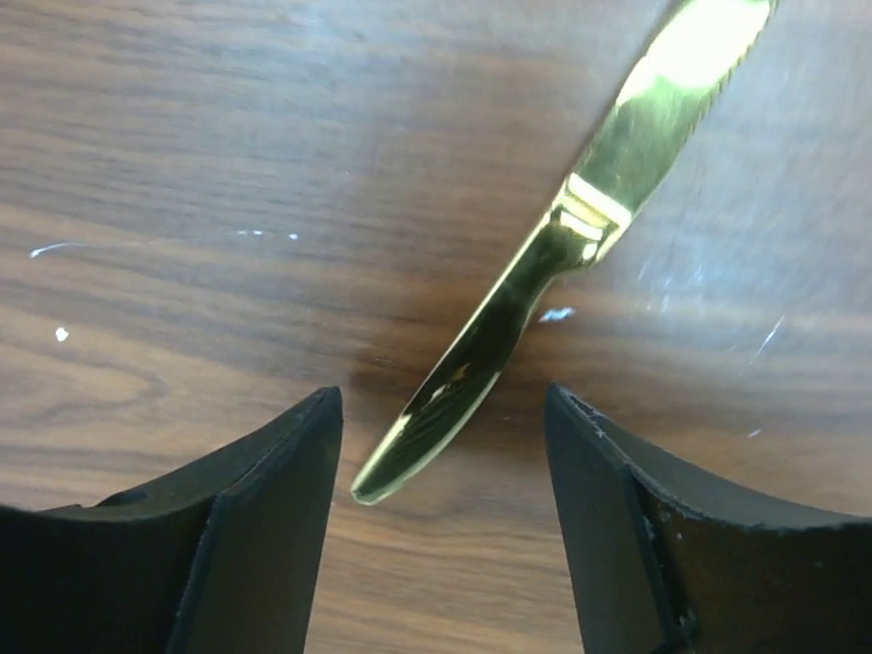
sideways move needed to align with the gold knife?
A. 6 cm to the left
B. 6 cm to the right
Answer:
B
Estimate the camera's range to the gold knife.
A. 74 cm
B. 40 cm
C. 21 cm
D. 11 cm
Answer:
D
